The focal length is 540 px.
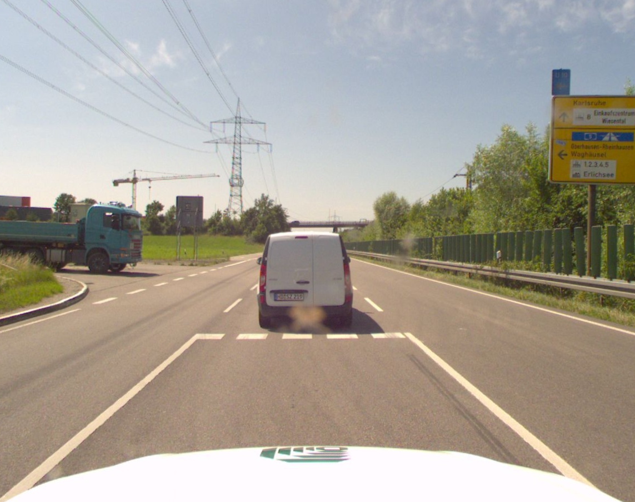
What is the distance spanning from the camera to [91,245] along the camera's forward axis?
84.7 feet

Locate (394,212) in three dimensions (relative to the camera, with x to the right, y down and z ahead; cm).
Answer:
(813, -417, 5887)

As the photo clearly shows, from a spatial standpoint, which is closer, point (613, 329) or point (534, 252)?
point (613, 329)

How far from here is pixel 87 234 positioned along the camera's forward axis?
1016 inches

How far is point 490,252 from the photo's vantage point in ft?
66.7

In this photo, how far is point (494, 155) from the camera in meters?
26.1

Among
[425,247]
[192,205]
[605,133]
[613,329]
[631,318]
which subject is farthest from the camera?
[192,205]

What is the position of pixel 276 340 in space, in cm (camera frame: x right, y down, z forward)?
(-68, 141, 862)

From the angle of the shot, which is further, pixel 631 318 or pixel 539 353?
pixel 631 318

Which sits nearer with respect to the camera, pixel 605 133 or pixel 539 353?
pixel 539 353

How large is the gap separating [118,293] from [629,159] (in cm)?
1589

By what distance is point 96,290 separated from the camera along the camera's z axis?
18.2 meters

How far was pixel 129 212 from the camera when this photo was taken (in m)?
26.1

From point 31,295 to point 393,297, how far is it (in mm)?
9612

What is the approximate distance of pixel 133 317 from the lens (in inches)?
446

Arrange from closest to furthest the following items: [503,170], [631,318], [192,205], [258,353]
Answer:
[258,353], [631,318], [503,170], [192,205]

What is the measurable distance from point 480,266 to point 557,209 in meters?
4.00

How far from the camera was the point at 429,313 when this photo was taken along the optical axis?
1187cm

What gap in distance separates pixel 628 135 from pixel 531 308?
661 cm

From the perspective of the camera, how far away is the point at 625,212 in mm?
18336

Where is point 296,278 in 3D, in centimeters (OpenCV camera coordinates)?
(-39, 47, 955)

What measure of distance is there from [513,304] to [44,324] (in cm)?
1066

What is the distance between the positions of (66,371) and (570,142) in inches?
574
